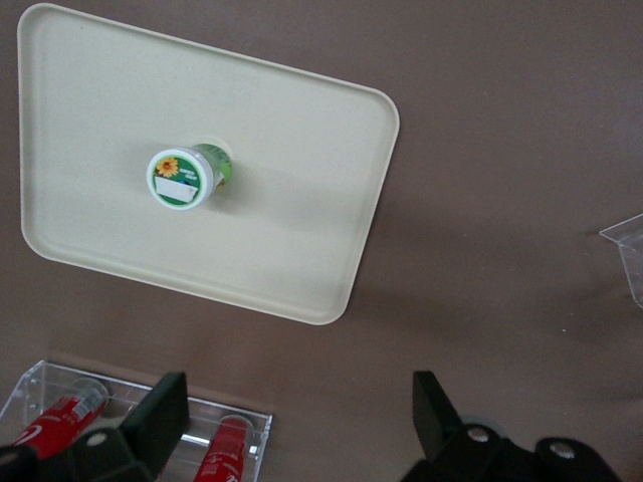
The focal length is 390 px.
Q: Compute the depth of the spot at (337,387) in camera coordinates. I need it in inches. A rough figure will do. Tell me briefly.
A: The spot at (337,387) is at a depth of 20 in.
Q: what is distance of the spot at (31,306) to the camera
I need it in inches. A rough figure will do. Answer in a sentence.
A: The spot at (31,306) lies at roughly 19 in from the camera.
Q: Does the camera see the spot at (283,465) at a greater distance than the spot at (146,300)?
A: yes
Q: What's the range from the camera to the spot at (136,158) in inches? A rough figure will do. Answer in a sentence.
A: The estimated depth of the spot at (136,158) from the camera is 16 in.
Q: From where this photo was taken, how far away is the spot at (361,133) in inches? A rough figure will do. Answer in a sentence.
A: The camera's distance to the spot at (361,133) comes out to 16 in.
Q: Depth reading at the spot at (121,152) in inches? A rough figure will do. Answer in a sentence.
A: In this image, the depth of the spot at (121,152) is roughly 16 in.
